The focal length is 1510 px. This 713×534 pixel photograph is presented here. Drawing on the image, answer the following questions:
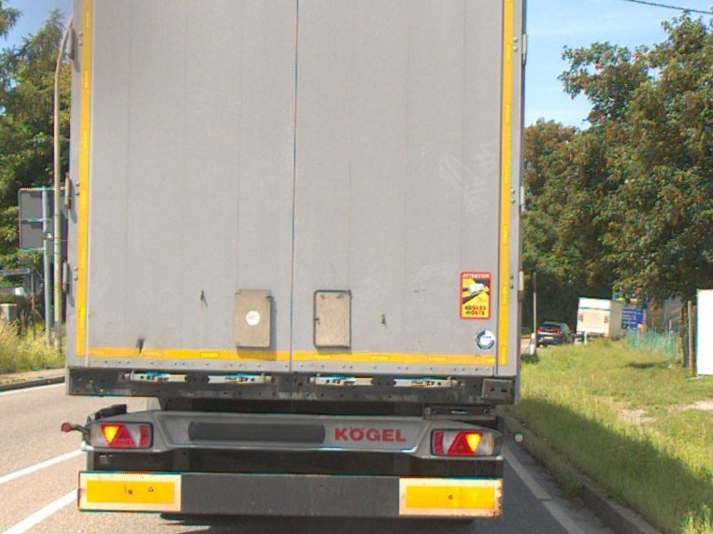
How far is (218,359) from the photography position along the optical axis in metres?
8.32

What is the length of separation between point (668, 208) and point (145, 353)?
2828cm

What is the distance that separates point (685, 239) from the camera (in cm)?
3518

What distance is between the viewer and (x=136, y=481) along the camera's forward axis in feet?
27.9

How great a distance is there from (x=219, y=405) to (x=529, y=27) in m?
3.32

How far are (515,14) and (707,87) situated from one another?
28783mm

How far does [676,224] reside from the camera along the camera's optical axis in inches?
1468

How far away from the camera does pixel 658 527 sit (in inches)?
386

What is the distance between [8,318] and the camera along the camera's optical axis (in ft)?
122

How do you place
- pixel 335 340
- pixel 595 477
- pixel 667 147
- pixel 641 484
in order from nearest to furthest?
pixel 335 340 → pixel 641 484 → pixel 595 477 → pixel 667 147

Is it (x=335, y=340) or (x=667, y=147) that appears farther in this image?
(x=667, y=147)

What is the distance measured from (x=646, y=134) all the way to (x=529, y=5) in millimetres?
32034

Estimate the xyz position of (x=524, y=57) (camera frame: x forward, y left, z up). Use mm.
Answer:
(8252, -919, 1090)

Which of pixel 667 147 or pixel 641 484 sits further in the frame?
pixel 667 147

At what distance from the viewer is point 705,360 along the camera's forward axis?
32679 mm

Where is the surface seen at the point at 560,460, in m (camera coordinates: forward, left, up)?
(13.85, -1.88, -1.70)

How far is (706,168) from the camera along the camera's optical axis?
3611cm

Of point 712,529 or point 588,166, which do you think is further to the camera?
point 588,166

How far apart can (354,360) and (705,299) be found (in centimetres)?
2553

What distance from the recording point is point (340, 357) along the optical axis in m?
8.30

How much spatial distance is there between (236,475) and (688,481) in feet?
13.3

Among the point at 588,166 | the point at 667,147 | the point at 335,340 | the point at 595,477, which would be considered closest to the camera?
the point at 335,340

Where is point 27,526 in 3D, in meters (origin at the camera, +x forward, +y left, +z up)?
(10.45, 2.29, -1.72)
